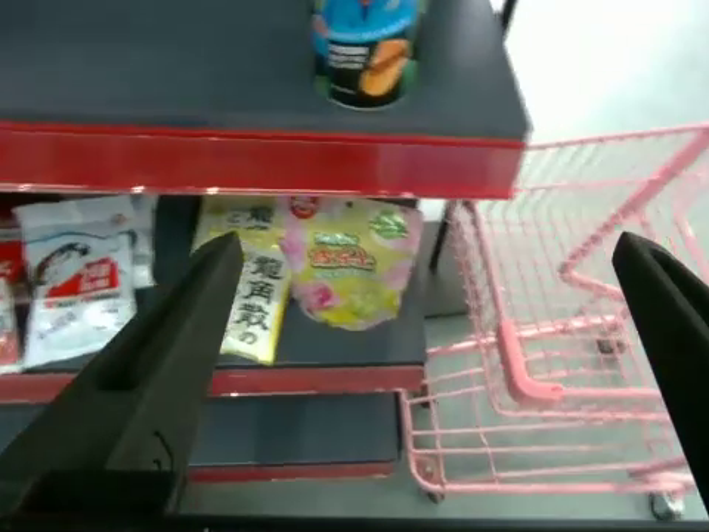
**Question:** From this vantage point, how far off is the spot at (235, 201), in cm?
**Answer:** About 75.9 cm.

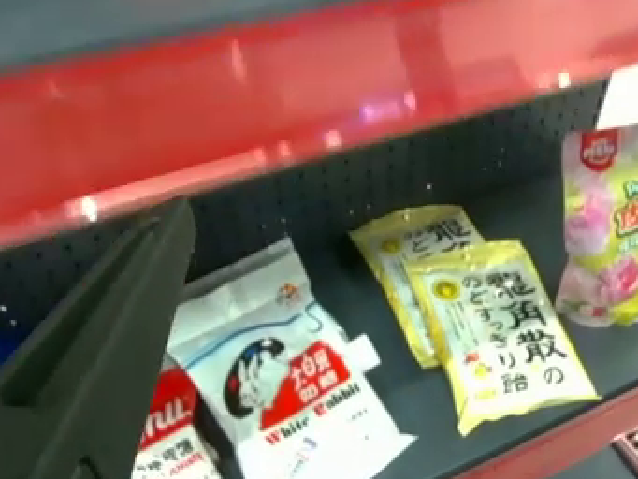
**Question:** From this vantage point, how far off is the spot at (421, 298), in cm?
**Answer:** About 59.3 cm.

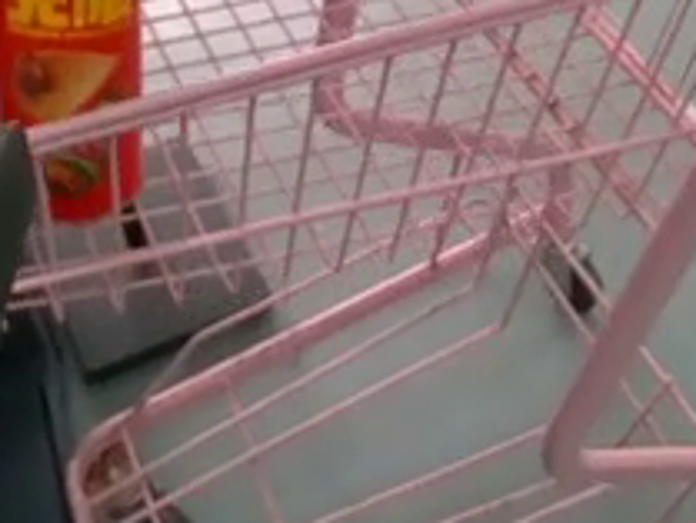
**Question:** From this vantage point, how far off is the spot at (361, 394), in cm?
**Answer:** About 116.3 cm.

